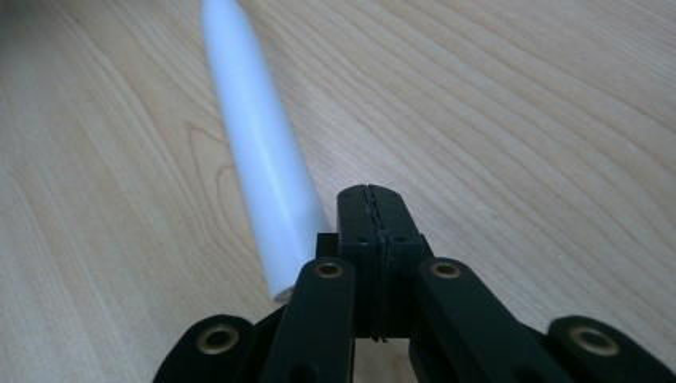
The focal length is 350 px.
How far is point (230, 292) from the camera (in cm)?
12.4
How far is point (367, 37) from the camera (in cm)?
16.5
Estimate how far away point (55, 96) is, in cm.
17.7
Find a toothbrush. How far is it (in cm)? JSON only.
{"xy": [262, 150], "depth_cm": 13.1}
